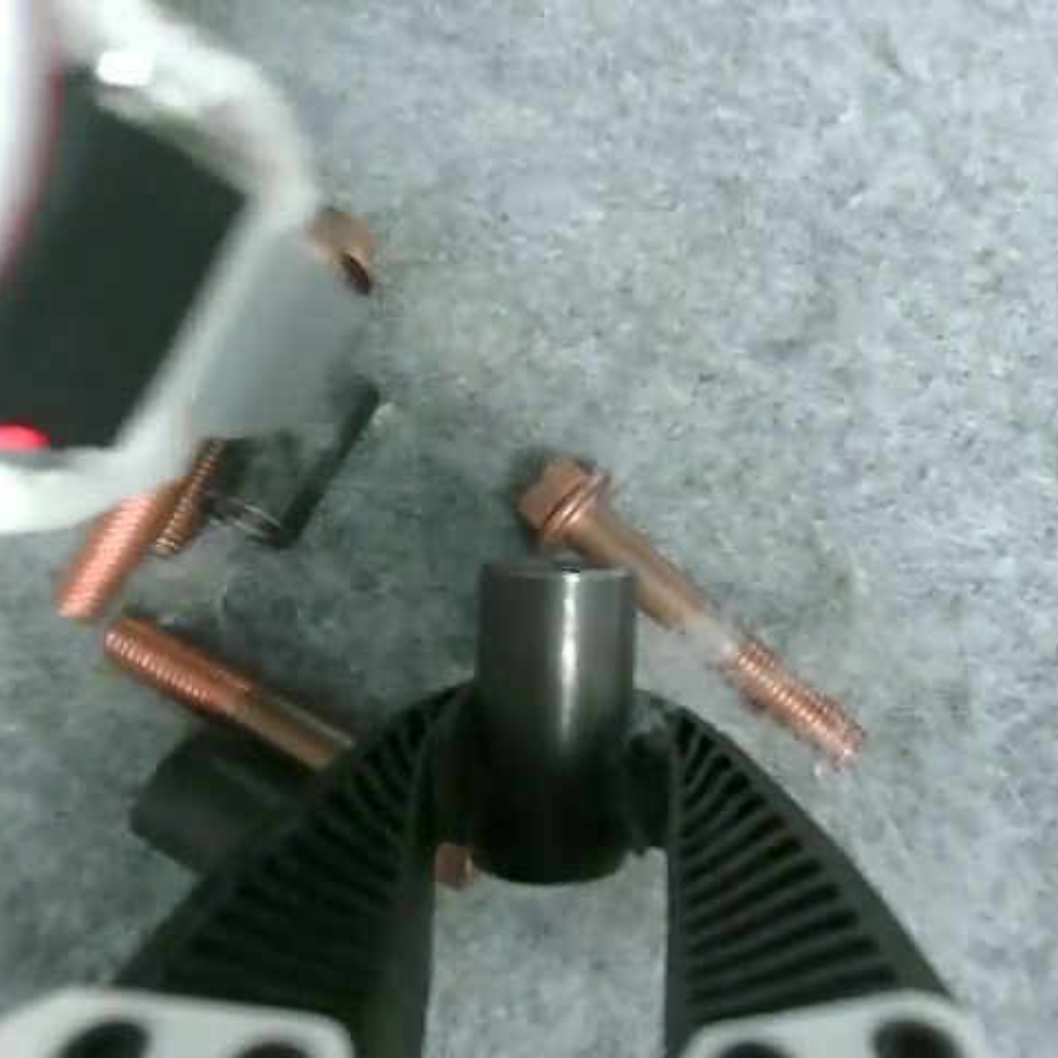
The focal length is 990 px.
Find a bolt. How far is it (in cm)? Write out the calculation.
Location: (567, 512)
Endpoints: (541, 479), (807, 739)
Size in pixels = sqrt((807 - 541)^2 + (739 - 479)^2) = 372 px
Actual size: about 6.3 cm
Depth = focal length * actual size / size in pixels = 990 * 6.3 / 372 = 16.8 cm
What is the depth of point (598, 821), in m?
0.118
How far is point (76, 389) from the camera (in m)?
0.096
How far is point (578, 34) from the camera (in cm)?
23.2
